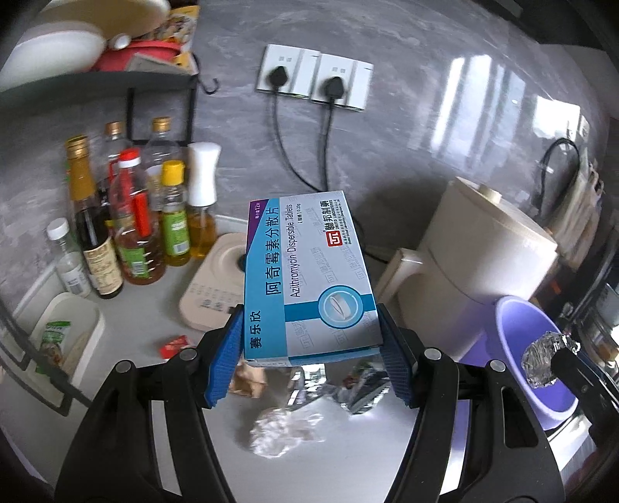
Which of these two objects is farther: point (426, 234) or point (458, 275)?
point (426, 234)

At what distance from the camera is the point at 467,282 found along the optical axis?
0.258 m

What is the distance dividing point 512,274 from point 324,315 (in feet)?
0.922

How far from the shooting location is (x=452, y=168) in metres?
0.379

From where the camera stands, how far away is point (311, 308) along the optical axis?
0.347 feet

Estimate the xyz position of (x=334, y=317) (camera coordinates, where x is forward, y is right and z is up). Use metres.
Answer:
(0.102, 0.012, -0.031)

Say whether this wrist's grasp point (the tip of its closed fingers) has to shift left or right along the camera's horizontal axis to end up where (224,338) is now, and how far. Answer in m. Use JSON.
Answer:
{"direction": "left", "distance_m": 0.033}

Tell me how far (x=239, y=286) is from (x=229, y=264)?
0.055 meters

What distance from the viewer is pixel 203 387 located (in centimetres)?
6.3

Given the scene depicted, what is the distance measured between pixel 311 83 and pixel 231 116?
0.146 m

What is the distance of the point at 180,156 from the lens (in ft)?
1.108

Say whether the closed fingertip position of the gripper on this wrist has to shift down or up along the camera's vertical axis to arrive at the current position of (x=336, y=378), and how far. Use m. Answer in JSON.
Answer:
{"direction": "down", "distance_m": 0.138}

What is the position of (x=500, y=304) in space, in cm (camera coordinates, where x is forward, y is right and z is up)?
(20.9, 22.7, -6.7)

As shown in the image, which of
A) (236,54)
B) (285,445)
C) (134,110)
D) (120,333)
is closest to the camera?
(285,445)

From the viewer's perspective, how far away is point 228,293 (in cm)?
33.2

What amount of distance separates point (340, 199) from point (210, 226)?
327 millimetres

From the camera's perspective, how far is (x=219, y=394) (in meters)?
0.070

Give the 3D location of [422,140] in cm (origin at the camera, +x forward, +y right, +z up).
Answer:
(35.8, 20.3, 19.1)

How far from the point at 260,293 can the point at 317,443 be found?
0.727ft

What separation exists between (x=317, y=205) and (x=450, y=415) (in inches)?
5.05

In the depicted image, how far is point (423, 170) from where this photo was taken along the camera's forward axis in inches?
15.27

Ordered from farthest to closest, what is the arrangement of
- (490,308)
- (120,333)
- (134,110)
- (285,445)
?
(134,110) > (120,333) > (490,308) > (285,445)

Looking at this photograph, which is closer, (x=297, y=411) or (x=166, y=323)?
(x=297, y=411)

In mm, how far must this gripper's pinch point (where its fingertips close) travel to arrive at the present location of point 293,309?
27

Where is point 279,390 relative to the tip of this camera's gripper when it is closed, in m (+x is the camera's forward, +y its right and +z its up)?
(0.121, -0.036, -0.140)

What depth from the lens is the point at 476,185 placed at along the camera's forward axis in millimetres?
309

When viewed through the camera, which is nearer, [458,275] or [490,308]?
[490,308]
